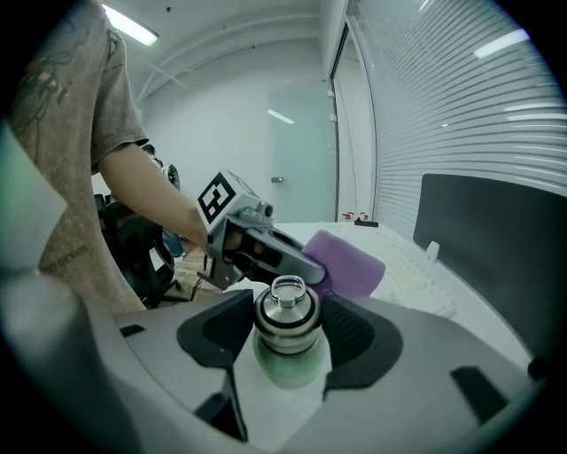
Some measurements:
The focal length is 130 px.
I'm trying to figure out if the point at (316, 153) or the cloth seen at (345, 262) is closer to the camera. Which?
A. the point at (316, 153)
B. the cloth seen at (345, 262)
B
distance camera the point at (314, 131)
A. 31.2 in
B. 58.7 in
B
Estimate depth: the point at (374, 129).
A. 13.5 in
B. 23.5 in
B
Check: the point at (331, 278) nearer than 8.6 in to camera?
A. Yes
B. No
A
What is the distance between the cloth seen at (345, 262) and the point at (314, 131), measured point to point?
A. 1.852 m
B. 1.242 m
A
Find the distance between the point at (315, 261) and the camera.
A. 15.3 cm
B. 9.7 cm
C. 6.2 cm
A
